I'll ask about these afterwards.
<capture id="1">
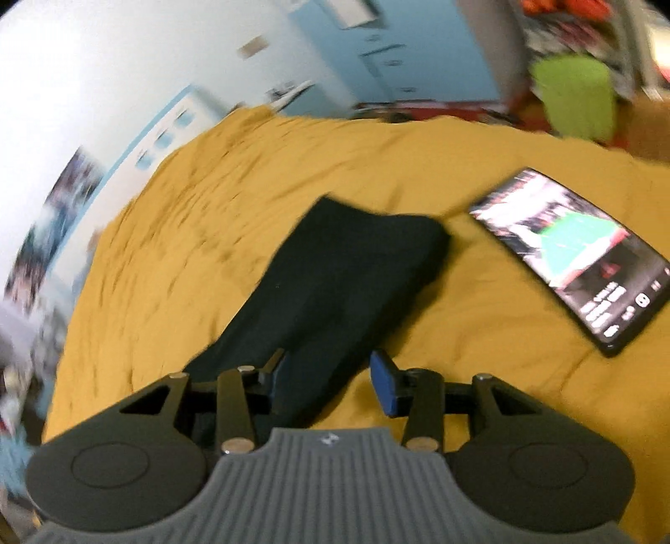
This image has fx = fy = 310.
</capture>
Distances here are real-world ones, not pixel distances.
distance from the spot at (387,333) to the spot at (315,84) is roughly 165.7 centimeters
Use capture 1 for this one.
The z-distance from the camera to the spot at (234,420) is 6.8 centimeters.
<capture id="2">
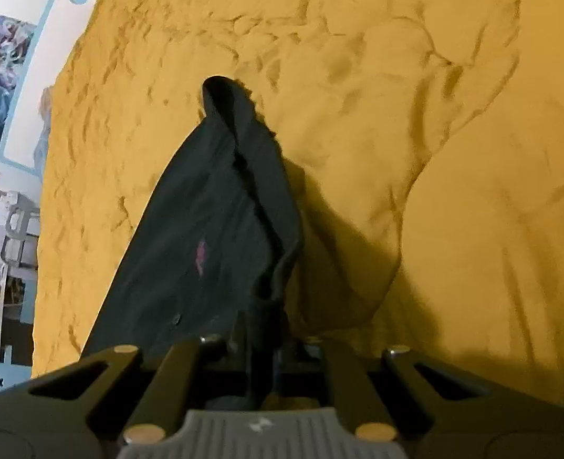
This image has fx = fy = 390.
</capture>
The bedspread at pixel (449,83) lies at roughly 16.9 centimeters from the camera.
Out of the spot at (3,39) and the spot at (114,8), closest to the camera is the spot at (114,8).
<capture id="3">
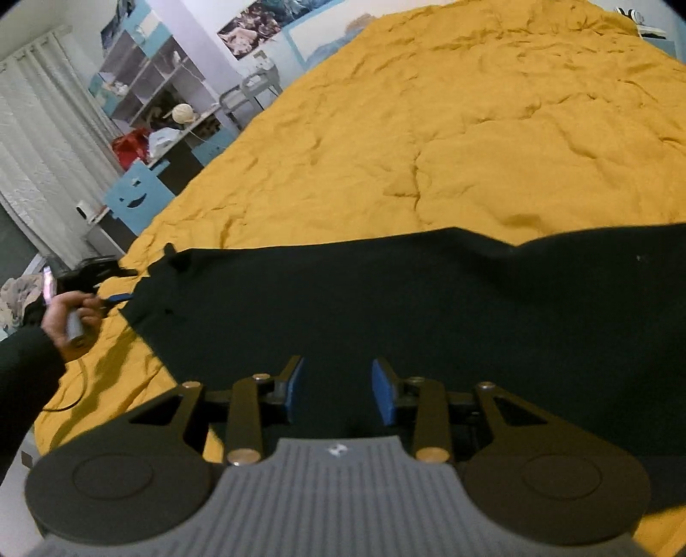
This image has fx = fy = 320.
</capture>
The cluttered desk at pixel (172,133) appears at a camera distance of 182.9 centimeters.
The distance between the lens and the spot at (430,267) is 26.1 centimeters.
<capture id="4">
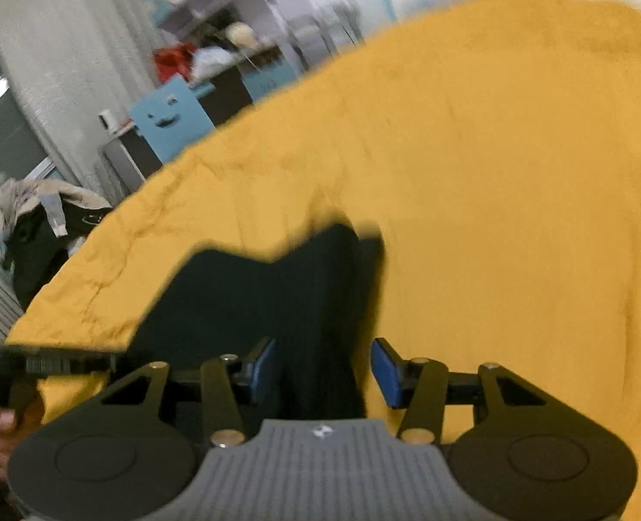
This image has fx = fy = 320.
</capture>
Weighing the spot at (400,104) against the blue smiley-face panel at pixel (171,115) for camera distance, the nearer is the spot at (400,104).
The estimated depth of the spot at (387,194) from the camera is 31.7 centimeters.
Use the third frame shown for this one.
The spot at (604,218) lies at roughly 19.6 centimeters from the camera.
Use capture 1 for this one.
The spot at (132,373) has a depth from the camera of 52.2 centimeters.
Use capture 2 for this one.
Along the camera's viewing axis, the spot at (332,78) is 24.2 centimeters out.
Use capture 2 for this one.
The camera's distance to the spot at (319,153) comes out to 22.7 centimeters.
